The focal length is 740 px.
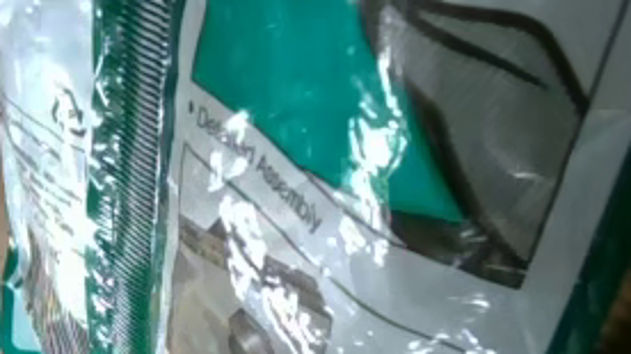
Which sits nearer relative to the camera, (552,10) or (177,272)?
(552,10)

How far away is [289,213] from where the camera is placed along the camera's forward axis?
3.37 inches

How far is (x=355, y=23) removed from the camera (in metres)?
0.071

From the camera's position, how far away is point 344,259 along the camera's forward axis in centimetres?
8.1

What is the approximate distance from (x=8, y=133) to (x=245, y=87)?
7.3cm

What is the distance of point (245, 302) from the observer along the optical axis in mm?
96

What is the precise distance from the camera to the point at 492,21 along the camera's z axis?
63mm

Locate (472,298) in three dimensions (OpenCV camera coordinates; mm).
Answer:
(15, 12, 73)

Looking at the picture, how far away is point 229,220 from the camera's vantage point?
3.72 inches

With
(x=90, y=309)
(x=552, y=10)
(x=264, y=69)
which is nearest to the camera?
(x=552, y=10)

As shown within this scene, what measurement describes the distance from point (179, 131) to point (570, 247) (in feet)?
0.175

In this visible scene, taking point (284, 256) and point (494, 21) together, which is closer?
point (494, 21)

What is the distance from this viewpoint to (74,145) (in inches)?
4.80

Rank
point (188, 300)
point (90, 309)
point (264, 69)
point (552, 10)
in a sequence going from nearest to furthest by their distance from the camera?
1. point (552, 10)
2. point (264, 69)
3. point (188, 300)
4. point (90, 309)

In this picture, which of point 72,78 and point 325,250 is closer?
point 325,250

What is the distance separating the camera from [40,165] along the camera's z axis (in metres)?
0.133

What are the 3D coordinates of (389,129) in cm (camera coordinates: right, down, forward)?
(0.7, -0.4, 7.2)

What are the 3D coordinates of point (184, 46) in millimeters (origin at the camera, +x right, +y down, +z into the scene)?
(-17, -16, 94)

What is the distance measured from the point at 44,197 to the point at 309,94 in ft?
0.252

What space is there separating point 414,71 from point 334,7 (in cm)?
1.1

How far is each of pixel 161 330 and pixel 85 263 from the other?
2.4 cm

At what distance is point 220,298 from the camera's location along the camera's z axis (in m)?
0.101
